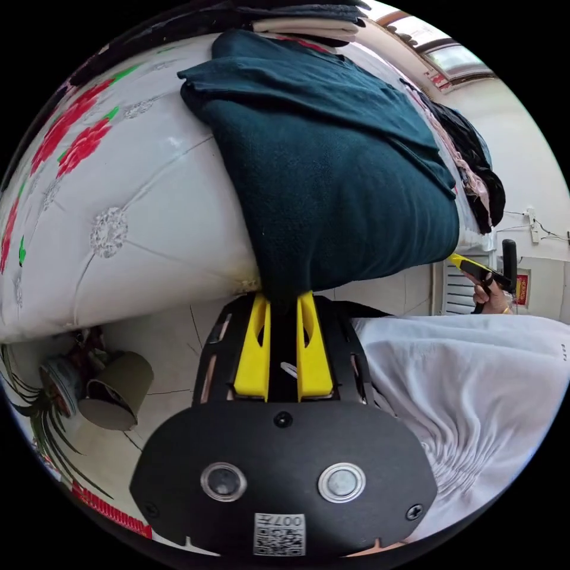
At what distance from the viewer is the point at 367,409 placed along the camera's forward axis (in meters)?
0.047

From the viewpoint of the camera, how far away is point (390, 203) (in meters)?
0.125

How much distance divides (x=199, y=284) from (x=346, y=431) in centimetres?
10.5

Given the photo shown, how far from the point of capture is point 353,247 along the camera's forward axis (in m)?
0.118

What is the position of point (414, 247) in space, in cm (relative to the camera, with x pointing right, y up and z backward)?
(14.8, 4.9, -15.7)

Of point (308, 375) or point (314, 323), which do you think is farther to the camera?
point (314, 323)

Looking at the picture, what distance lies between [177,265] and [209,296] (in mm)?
32

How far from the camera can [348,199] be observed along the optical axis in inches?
4.14

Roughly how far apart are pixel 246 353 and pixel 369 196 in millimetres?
142

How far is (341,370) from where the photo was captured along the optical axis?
0.220 ft

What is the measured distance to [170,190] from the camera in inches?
2.87

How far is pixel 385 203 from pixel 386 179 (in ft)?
0.106

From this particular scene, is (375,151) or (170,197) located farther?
(375,151)

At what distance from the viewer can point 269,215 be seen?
84mm

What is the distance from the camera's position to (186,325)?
2.509 feet

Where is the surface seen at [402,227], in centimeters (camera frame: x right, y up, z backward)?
(11.4, 6.2, -13.5)

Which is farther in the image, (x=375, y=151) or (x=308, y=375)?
(x=375, y=151)

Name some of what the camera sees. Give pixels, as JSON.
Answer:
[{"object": "dark green long sleeve", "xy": [332, 178]}]
